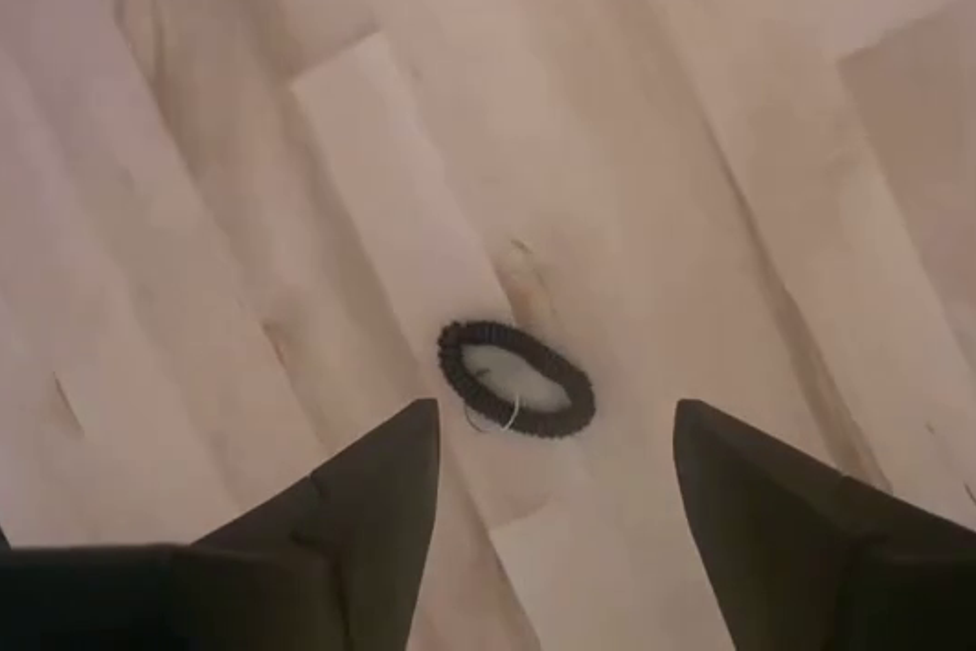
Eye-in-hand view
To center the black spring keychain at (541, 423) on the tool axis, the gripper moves 4 millimetres to the right and 66 millimetres down.
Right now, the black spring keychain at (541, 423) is 133 millimetres from the gripper tips.
